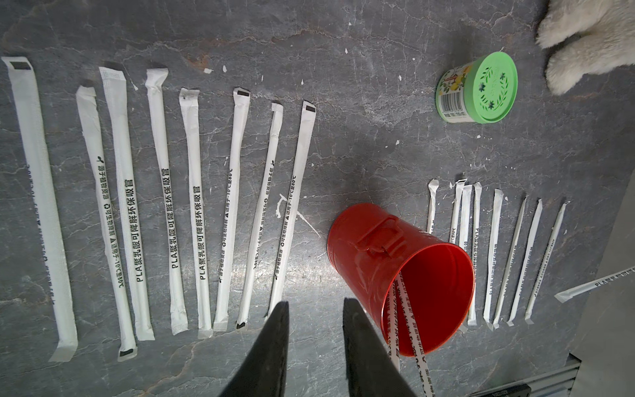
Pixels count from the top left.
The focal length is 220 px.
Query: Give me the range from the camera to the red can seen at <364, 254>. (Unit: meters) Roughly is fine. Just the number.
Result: 0.19
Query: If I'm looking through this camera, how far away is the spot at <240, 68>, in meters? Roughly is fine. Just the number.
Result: 0.21
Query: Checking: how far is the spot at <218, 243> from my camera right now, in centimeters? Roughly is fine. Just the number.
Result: 23
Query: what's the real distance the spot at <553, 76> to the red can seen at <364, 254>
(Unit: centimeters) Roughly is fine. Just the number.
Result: 39
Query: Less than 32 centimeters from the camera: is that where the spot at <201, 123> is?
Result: Yes.
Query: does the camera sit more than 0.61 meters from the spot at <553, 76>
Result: No.
